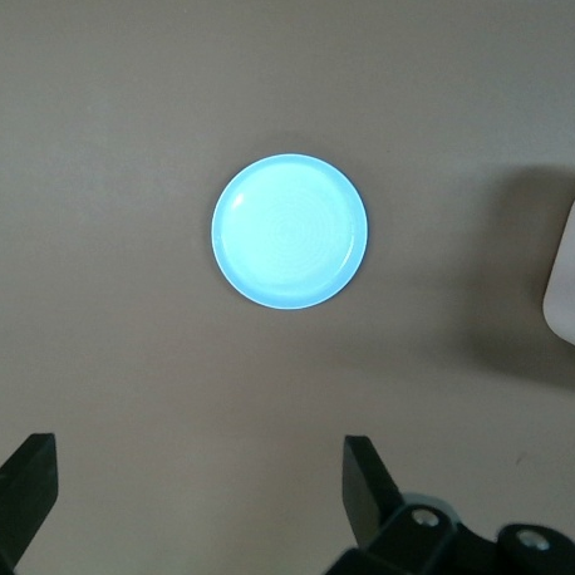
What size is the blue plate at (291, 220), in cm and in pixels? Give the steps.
Physical size ≈ 18.5 cm
Edges: (212, 231), (367, 231)
Size in pixels = 367 - 212 = 155 px
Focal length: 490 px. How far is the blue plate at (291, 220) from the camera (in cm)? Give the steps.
Distance = focal length × physical size / size in pixels = 490 × 18.5 / 155 = 58.5 cm
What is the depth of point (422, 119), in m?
0.57
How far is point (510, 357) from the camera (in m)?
0.60
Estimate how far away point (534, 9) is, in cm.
54.7
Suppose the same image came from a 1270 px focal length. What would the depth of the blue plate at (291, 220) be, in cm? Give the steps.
Distance = focal length × physical size / size in pixels = 1270 × 18.5 / 155 = 151.6 cm
